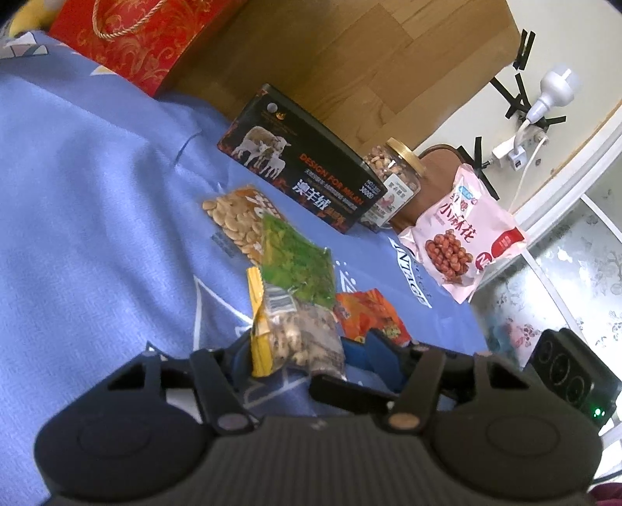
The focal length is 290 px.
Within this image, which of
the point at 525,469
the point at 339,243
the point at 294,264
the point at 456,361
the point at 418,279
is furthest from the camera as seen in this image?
the point at 418,279

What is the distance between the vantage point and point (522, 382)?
0.217 feet

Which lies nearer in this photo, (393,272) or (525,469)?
(525,469)

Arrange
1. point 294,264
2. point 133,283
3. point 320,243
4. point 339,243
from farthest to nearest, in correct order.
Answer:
1. point 339,243
2. point 320,243
3. point 294,264
4. point 133,283

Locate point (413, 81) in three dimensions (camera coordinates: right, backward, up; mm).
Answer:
(166, -410, 325)

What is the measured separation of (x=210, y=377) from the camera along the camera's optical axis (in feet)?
0.253

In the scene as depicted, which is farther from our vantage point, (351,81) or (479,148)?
(479,148)

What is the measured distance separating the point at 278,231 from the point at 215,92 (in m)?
0.305

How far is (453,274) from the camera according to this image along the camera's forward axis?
1.923 ft

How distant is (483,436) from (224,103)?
48.6cm

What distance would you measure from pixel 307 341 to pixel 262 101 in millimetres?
248

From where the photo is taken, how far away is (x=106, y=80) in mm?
189

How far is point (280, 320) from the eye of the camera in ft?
0.485

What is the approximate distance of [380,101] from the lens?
437mm

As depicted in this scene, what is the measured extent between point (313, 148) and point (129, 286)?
0.820ft

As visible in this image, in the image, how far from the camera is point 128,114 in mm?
192

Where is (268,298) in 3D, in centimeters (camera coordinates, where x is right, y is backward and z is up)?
(-2.8, -15.9, -1.7)

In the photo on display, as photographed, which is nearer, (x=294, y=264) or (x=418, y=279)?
(x=294, y=264)

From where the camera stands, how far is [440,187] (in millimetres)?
568

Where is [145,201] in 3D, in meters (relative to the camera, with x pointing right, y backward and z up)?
(-0.110, -0.158, 0.042)

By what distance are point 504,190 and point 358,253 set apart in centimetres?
54.7

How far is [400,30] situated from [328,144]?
0.906 feet

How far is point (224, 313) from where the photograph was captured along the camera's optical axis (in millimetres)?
157
